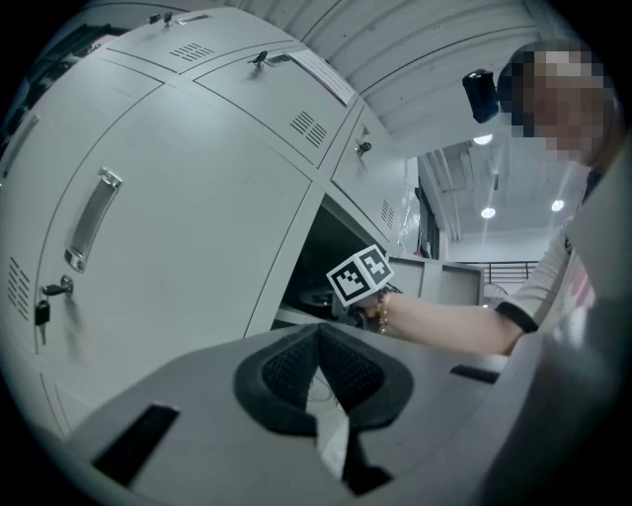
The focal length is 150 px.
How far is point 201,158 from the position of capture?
132 millimetres

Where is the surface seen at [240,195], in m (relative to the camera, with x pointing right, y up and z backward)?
(-0.092, 0.069, -0.162)

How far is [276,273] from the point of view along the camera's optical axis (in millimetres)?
188

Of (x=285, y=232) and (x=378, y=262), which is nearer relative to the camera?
(x=285, y=232)

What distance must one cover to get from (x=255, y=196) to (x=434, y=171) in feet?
17.355

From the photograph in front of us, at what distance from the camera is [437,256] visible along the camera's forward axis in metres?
4.790

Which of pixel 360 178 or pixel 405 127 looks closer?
pixel 360 178

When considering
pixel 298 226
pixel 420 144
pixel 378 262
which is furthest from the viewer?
pixel 420 144

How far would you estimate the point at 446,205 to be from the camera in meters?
3.993

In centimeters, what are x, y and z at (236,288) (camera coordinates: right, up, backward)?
(-9.2, -4.1, -15.7)

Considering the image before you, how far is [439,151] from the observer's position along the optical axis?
2.784 metres

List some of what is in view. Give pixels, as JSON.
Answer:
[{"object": "bare forearm", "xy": [444, 325]}]

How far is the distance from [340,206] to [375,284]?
0.152 meters

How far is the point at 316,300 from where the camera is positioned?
0.292 m

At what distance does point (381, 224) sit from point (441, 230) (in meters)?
6.929

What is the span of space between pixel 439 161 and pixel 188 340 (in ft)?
17.249

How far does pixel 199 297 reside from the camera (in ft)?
0.432

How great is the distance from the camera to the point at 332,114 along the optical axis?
0.886 feet
